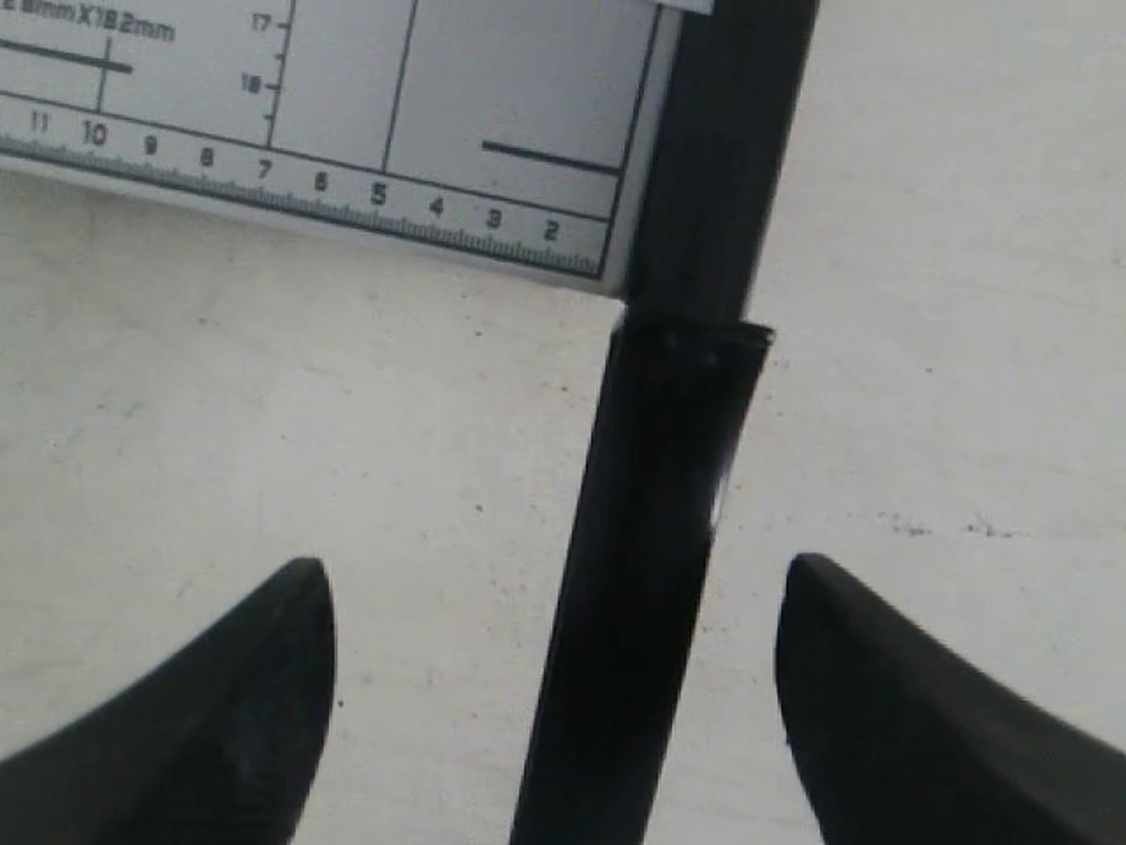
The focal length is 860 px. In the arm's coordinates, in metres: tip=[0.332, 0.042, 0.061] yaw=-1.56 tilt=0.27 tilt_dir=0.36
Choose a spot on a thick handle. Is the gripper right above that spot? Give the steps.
Thick handle: at (643, 601)
Where the gripper would land: (556, 614)
Error right in the picture: about 0.012 m
Error up in the picture: about 0.005 m
Picture right, in the arm's axes = (cos(yaw), sin(yaw)) = (cos(-1.56), sin(-1.56)) = (0.011, -1.000)
Picture up, in the arm's axes = (-sin(yaw), cos(yaw)) = (1.000, 0.011)
Move = error right * picture right + error up * picture up = 0.012 * (0.011, -1.000) + 0.005 * (1.000, 0.011) = (0.005, -0.012) m
Target = tip + move = (0.332, 0.042) + (0.005, -0.012) = (0.337, 0.030) m
Length of the move = sqrt(0.005^2 + (-0.012)^2) = 0.013 m
Lined up (within 0.02 m)? 0.013 < 0.02, so yes
